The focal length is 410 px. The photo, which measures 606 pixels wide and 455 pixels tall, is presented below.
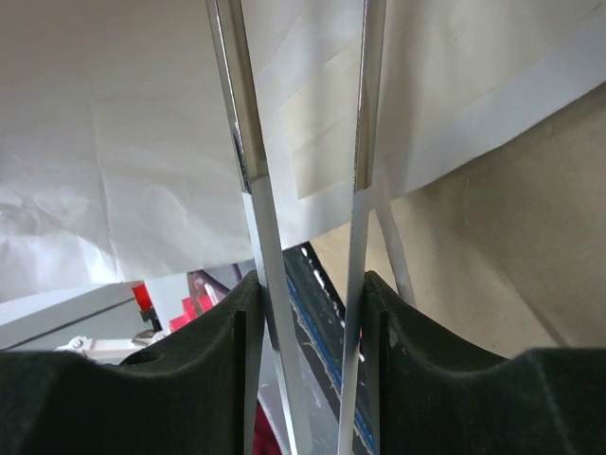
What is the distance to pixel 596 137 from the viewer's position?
0.091m

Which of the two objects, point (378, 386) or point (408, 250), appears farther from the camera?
point (408, 250)

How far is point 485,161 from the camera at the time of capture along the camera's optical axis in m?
0.122

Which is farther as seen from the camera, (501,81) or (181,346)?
(501,81)

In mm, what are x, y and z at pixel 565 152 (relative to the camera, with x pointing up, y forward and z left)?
(19, 99, -65)

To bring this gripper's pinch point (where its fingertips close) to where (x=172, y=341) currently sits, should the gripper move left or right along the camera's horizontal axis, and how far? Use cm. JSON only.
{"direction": "left", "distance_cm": 3.1}

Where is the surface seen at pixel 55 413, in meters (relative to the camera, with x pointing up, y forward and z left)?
(-0.015, 0.033, 0.020)

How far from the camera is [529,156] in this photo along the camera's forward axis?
0.108m

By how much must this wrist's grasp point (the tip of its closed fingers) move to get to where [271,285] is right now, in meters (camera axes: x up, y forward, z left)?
(0.000, -0.023, 0.014)

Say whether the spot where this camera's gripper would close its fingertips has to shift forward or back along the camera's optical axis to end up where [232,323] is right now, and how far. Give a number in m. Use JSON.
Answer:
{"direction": "back", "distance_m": 0.056}

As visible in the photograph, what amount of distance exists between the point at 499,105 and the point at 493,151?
14mm

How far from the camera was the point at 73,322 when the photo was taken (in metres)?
2.524

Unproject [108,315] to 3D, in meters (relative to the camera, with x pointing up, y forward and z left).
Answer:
(-0.548, 2.582, 1.214)

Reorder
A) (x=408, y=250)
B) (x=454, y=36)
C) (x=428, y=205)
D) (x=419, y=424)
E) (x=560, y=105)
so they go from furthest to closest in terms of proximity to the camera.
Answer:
(x=408, y=250) > (x=428, y=205) > (x=454, y=36) > (x=560, y=105) > (x=419, y=424)

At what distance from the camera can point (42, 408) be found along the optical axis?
0.106 feet

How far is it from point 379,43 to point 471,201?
5.9 cm

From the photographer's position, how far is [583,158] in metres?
0.095

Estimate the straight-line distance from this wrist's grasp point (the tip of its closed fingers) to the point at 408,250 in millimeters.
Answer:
50

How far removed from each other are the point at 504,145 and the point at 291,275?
223 millimetres

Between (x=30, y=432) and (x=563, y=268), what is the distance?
0.123 metres

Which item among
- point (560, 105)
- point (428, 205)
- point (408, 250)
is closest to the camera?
point (560, 105)

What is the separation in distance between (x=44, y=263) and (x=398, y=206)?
0.443 ft

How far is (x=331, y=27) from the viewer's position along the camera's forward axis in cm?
15.9

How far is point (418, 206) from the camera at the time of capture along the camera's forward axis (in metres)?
0.158

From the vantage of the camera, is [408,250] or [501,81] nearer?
[501,81]

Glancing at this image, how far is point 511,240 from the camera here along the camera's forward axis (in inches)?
4.86

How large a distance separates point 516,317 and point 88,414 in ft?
0.435
